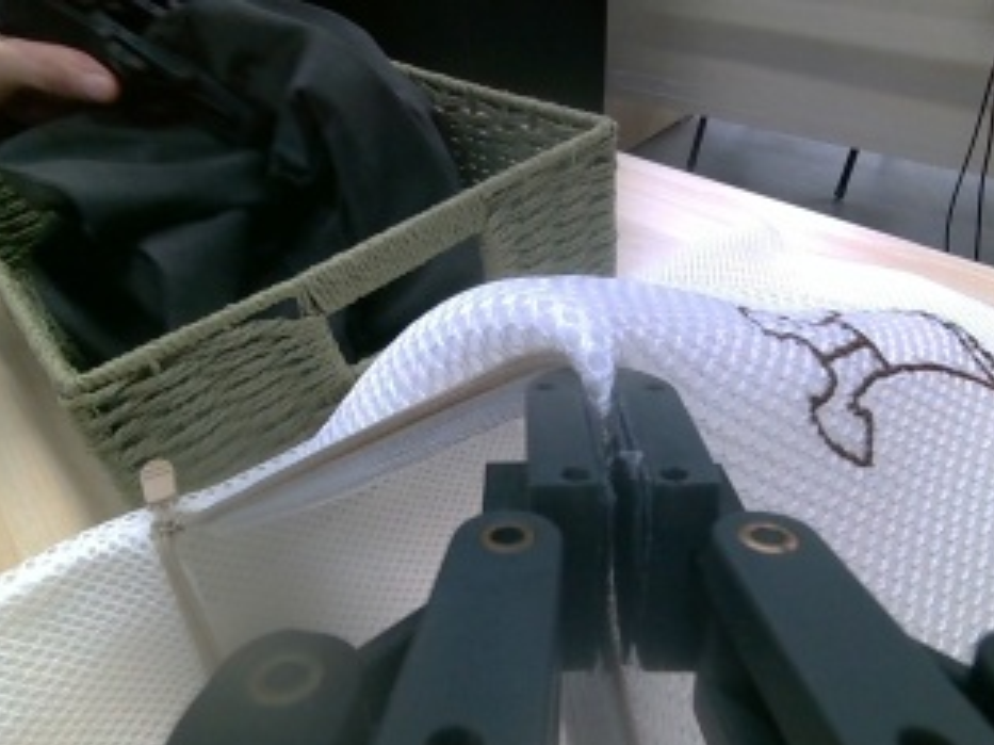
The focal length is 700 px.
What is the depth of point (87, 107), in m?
0.334
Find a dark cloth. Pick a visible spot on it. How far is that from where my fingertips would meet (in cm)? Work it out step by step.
Where the fingertips would meet: pixel (587, 423), depth ≈ 11.2 cm
Dark cloth: pixel (202, 215), depth ≈ 32.5 cm
Ahead = object depth − fingertip depth = 32.5 − 11.2 = 21.3 cm
Right of the fingertips ≈ -16.4 cm
Down from the fingertips ≈ -8.5 cm
Distance = √(ahead² + right² + down²) = √(21.3² + (-16.4)² + (-8.5)²) = 28.2 cm
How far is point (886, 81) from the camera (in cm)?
126.3
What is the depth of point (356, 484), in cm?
15.1
